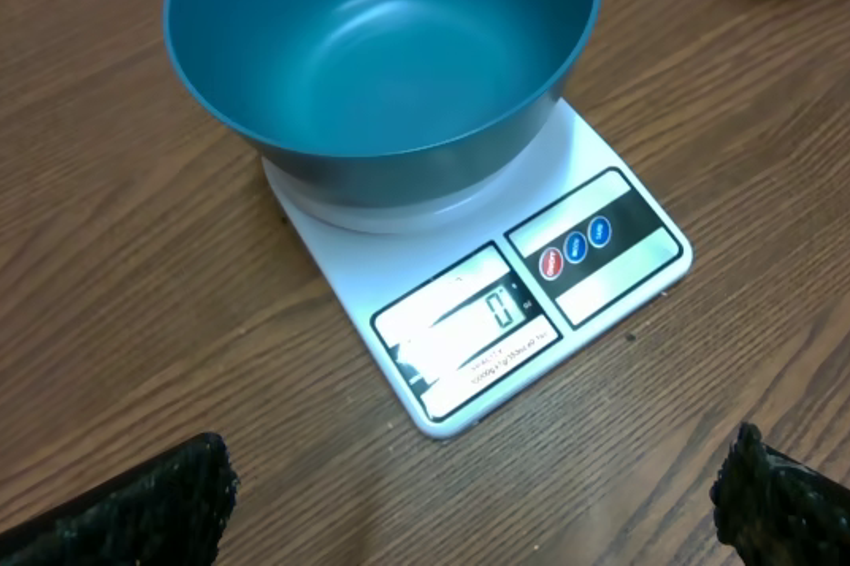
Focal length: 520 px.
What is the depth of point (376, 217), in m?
0.235
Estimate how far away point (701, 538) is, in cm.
21.0
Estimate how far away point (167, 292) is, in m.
0.261
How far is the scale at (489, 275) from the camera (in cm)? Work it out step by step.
Physical size ≈ 15.0 cm
Opposite edges: (345, 308), (599, 139)
Size in the image = sqrt((599 - 345)^2 + (308 - 139)^2) = 305 px
Distance from the camera = focal length * physical size / size in the image = 520 * 15.0 / 305 = 25.6 cm
